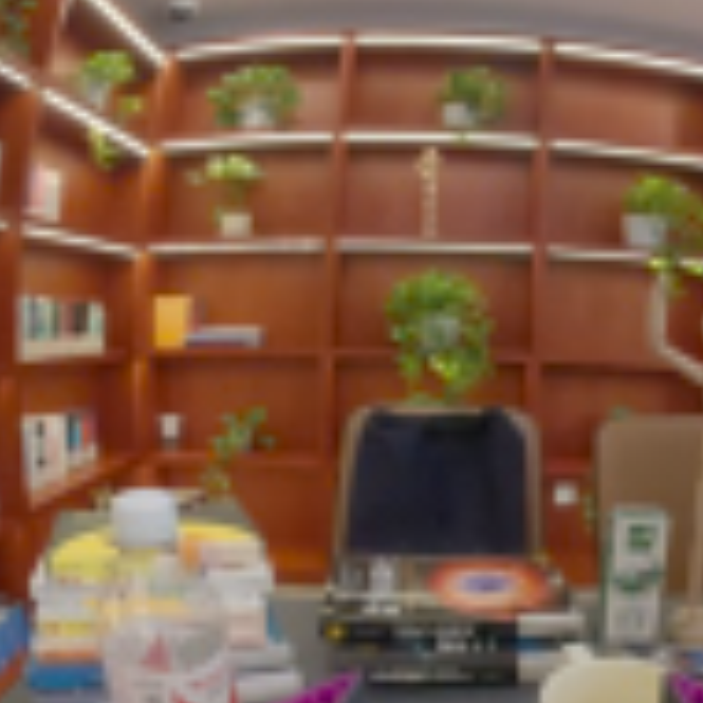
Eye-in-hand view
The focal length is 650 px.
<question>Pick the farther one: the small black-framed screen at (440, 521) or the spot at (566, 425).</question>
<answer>The spot at (566, 425).</answer>
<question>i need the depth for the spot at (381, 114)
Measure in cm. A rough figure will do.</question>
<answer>Roughly 259 cm.</answer>
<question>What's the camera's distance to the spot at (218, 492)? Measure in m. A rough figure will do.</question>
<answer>Roughly 2.62 m.</answer>
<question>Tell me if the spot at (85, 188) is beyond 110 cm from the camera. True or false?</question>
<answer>True.</answer>
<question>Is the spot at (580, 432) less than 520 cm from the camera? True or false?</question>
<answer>True.</answer>
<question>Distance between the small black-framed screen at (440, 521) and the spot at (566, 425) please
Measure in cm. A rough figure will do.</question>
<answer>Roughly 153 cm.</answer>
